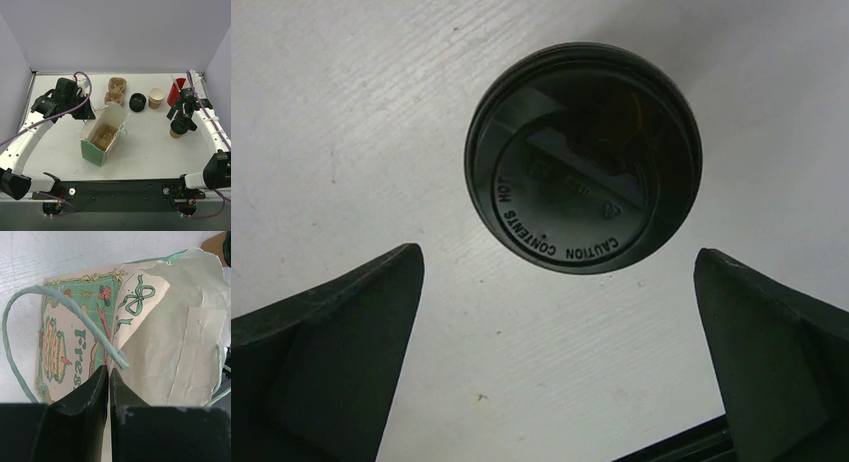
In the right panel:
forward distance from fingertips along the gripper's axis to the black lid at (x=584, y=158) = 3 cm.
